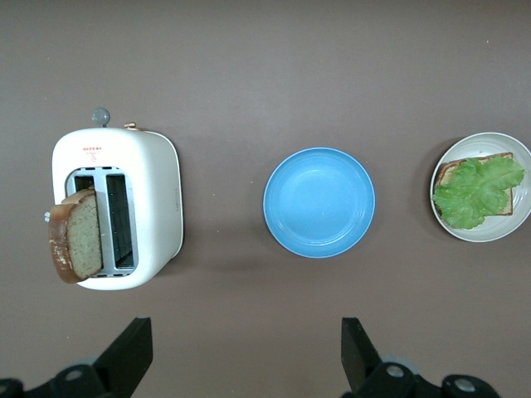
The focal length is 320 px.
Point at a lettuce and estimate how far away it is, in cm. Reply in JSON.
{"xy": [474, 195], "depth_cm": 55.9}
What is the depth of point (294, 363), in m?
0.640
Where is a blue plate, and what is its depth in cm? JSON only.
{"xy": [319, 191], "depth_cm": 58.4}
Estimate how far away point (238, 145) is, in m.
0.575
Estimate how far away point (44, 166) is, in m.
0.574
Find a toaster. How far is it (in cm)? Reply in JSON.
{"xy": [129, 163], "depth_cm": 41.7}
